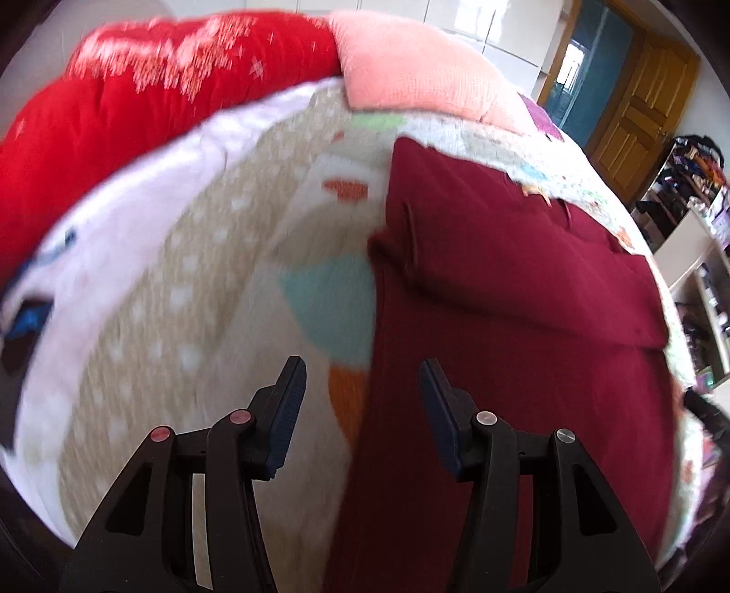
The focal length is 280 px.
<question>depth from camera for pixel column 388, row 435</question>
<answer>12.9 centimetres</answer>
<question>What's the distance between pixel column 298, row 169 and pixel column 162, row 172?</question>
<answer>17.0 centimetres</answer>
<question>distance camera pixel column 476, row 373</question>
<answer>15.2 centimetres</answer>
<question>How much distance separates the camera from pixel column 235, row 153?</question>
<answer>26.2 centimetres</answer>
<question>How far away from the viewer does pixel column 298, row 169 sit?</question>
<answer>24.3 centimetres</answer>
<question>At what distance from the camera does pixel column 397, row 127 appear?</question>
<answer>33.0 centimetres</answer>
